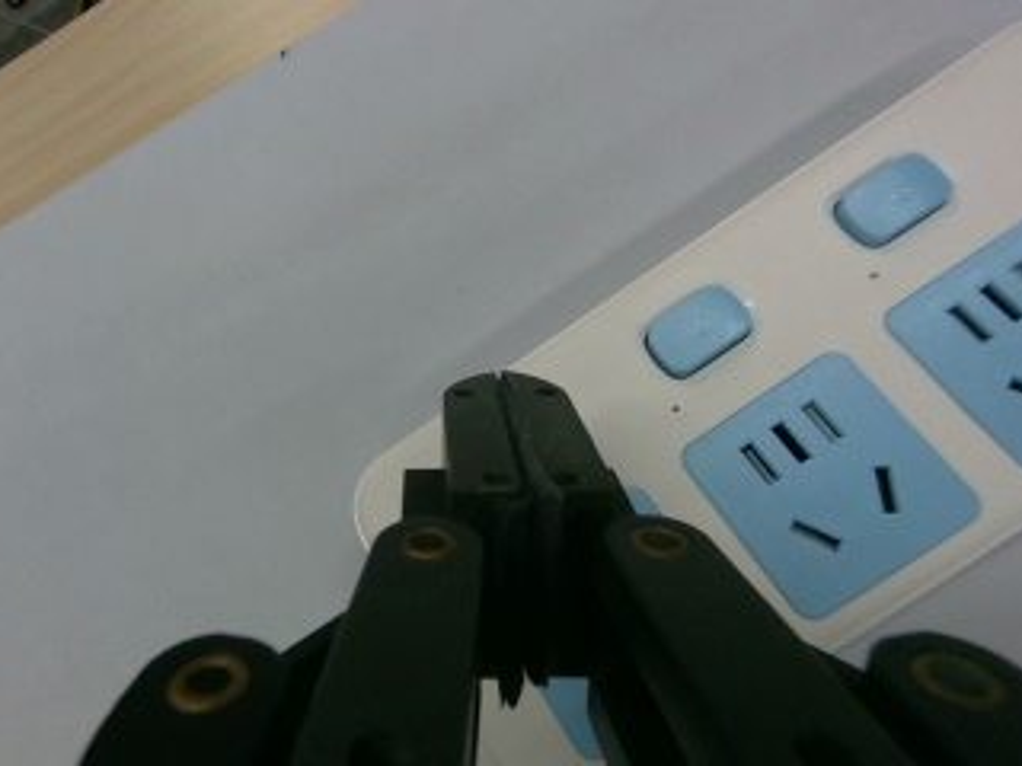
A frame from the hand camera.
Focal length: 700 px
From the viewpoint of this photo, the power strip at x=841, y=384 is one hundred eighteen millimetres away.
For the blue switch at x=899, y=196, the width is thirteen millimetres.
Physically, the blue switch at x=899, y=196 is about nineteen millimetres in length.
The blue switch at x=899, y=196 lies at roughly one hundred twenty-three millimetres from the camera.
